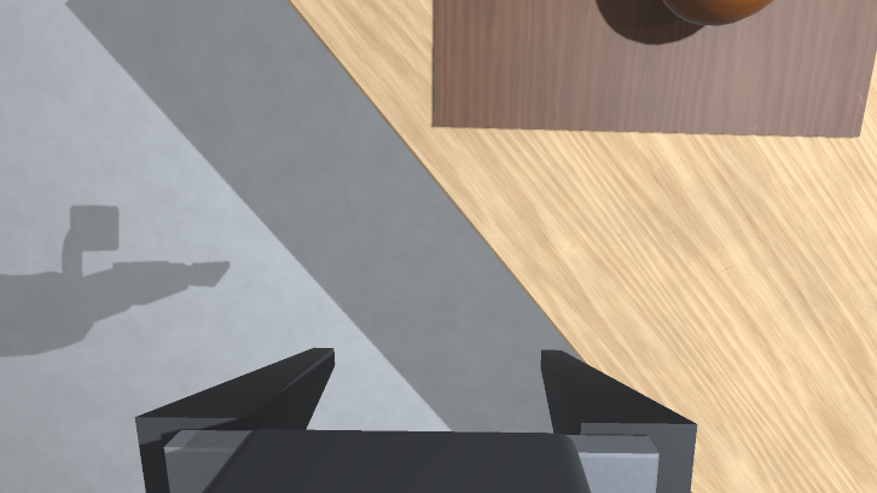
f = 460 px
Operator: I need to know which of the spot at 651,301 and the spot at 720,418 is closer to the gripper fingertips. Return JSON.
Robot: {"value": "spot at 651,301"}
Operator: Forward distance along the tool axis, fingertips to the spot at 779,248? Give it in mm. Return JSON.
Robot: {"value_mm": 118}
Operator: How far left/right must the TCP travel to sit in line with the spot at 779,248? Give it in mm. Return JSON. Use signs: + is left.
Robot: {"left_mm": -177}
